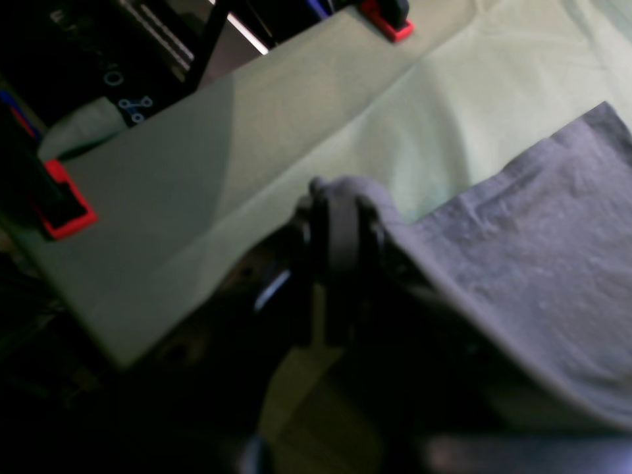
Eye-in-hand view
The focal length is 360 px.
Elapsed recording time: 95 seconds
1. distance from the point at [625, 51] to the point at [226, 230] in metres? Answer in JSON.
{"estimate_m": 0.522}
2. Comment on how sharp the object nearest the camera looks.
The dark object closest to the camera is blurry and out of focus.
3. What is the distance between the table at pixel [227, 164] and the point at pixel [590, 263], measured point to point in metres? Answer in JSON.
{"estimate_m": 0.315}
4. Depth of the table at pixel [227, 164] from the viewer in metres? Answer in JSON.
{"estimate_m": 0.277}
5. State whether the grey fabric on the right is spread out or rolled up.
Spread out
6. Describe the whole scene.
A pale sheet covers a work surface, with a piece of grey fabric lying on it at the right. Black clamps with red pads sit along the edge of the surface, and dark equipment is visible beyond it. A dark, blurry gripper fills the lower middle of the view.
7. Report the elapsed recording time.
The elapsed recording time is 95 seconds.
